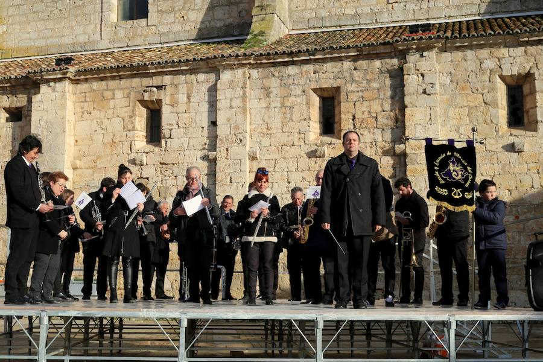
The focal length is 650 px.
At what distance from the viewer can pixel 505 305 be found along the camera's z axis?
8.69 metres

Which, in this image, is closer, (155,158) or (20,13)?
(155,158)

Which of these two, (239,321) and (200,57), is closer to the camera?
(239,321)

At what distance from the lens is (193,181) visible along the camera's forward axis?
28.5ft

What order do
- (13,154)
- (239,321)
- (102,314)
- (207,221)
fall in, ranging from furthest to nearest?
(13,154)
(239,321)
(207,221)
(102,314)

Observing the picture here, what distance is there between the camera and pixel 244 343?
11.2 metres

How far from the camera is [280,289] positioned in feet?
48.6

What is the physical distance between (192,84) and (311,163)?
3810mm

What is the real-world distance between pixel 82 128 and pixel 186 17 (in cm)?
480

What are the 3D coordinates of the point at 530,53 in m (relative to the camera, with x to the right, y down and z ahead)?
(5.85, -2.88, 14.66)

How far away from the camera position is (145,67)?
668 inches

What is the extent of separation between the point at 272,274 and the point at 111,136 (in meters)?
9.76

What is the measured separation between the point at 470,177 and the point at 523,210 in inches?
255

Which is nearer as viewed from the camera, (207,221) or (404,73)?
(207,221)

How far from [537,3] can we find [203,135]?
9364 mm

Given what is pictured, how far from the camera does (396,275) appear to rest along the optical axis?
14398 mm

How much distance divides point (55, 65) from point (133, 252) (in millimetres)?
10934

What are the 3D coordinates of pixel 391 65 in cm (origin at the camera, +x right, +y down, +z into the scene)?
(285, -275, 1542)

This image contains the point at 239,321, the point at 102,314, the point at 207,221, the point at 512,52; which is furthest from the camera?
the point at 512,52

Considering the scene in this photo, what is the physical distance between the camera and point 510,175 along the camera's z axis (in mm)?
14422

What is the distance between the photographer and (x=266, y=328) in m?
9.84

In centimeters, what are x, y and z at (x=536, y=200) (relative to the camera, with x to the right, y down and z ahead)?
(583, 43, 1427)

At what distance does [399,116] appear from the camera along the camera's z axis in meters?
15.2
